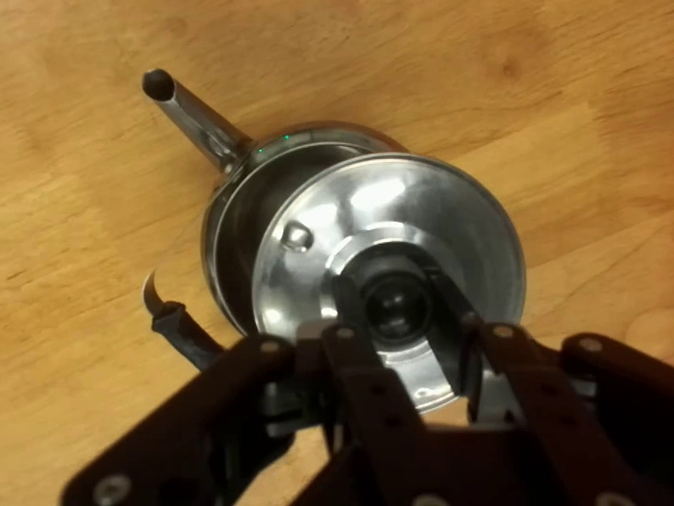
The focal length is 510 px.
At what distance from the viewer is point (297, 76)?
26.8 centimetres

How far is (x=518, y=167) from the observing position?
290mm

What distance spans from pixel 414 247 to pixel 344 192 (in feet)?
0.10

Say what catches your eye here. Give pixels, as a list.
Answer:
- spout (199, 124)

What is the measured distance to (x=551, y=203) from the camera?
0.30m

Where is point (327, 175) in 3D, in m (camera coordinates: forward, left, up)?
(0.173, 0.003, 0.026)

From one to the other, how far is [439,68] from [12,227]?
9.58 inches

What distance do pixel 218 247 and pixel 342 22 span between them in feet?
0.47

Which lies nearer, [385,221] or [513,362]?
[513,362]

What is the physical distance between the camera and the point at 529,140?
287 millimetres

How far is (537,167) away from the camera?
291 millimetres

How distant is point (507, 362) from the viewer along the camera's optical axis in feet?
0.39

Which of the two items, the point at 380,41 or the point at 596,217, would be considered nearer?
the point at 380,41

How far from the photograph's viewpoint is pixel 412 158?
0.17 metres

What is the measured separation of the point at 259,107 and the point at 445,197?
0.13 m

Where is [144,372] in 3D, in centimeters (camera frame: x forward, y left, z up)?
(29.5, 11.2, -7.0)

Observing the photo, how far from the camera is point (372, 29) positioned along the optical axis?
10.49 inches
